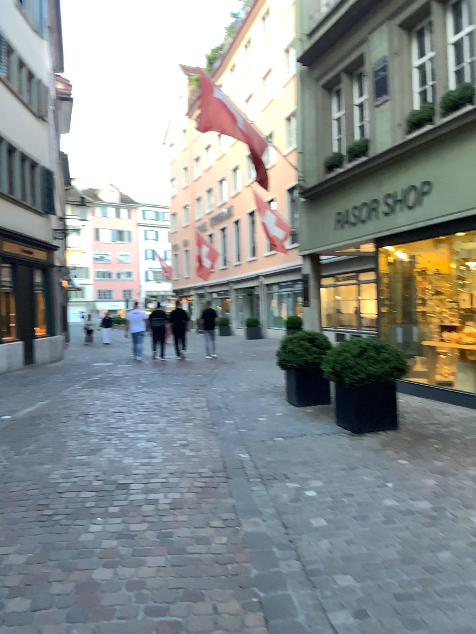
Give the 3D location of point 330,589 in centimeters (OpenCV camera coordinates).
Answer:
(44, 132, 250)

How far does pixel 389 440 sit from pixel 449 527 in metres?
1.89

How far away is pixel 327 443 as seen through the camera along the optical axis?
493cm

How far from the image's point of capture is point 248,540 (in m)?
3.04

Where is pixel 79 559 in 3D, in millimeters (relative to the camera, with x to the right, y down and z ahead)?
(-821, 1301, 2754)

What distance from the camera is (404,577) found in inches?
101

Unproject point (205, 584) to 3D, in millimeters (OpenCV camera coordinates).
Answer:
(-150, 1321, 2543)

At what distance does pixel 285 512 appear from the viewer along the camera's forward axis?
3.43 m

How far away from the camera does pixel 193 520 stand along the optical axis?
330 centimetres

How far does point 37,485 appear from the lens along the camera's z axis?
3900 millimetres

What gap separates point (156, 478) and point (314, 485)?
1206mm

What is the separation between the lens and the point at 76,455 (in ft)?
15.1

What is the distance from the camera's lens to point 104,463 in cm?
440

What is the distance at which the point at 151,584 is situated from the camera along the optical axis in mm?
2527
